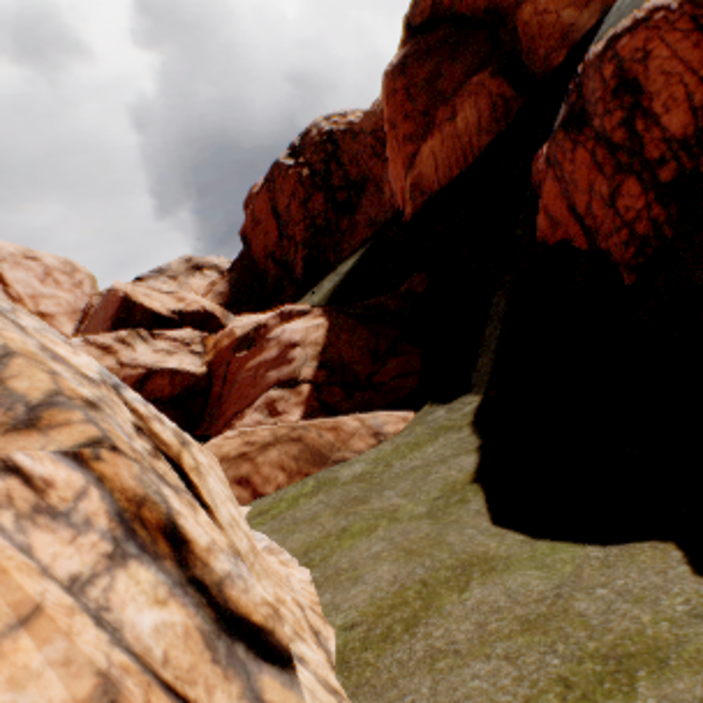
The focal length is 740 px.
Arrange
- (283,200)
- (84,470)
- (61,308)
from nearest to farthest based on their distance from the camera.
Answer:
(84,470) < (283,200) < (61,308)

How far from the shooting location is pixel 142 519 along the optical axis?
5610 millimetres

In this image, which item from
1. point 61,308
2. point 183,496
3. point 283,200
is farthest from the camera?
point 61,308

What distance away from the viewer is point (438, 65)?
31823mm

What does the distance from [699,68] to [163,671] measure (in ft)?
46.3

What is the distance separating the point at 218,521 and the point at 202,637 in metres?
2.78

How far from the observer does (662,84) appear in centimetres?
1482

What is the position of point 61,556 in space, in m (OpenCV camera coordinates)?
(-1.94, 1.38, 4.72)

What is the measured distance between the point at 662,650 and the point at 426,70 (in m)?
28.4

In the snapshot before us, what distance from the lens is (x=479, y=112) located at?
30.0m

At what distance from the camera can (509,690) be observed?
736cm

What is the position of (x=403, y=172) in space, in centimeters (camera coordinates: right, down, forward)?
(221, -762, 3432)

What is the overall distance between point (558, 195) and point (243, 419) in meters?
10.8

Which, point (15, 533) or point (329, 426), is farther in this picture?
point (329, 426)

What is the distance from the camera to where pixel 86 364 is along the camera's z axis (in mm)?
7578

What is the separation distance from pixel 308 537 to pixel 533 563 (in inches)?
180

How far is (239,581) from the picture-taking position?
5967 mm

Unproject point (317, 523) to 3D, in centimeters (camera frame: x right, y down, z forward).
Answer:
(-65, 329, 1357)

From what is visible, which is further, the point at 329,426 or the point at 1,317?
the point at 329,426

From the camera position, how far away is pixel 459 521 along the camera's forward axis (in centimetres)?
1200

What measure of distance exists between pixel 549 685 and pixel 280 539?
6.92 m

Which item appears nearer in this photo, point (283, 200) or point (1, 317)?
point (1, 317)

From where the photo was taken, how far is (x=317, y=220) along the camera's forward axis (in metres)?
49.8
